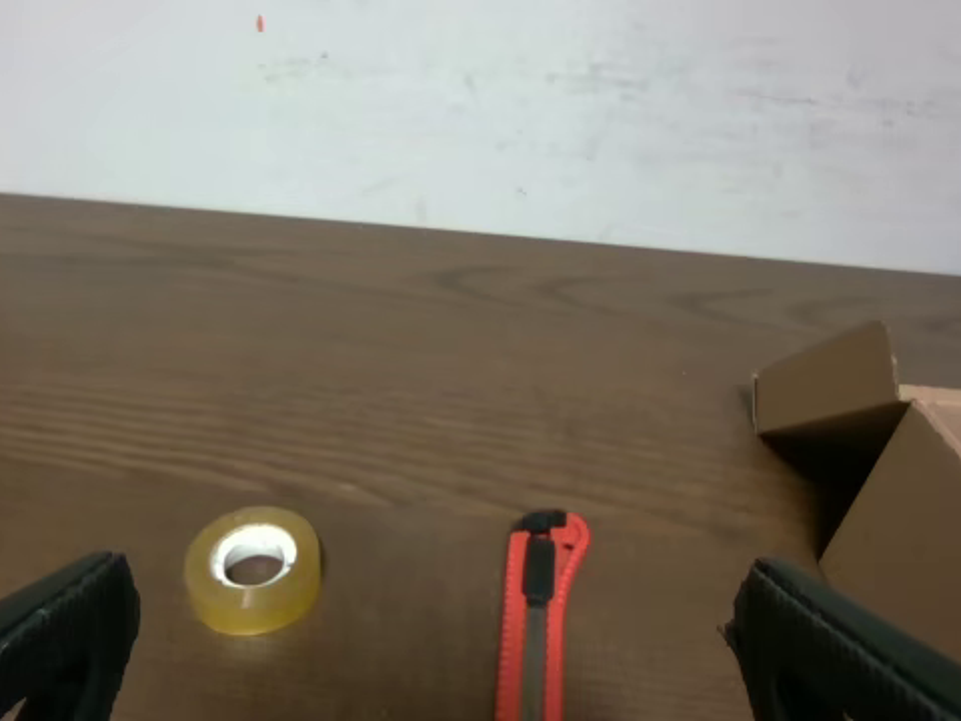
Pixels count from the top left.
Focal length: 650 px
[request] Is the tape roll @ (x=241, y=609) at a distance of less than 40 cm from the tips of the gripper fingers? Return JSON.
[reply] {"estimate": true}
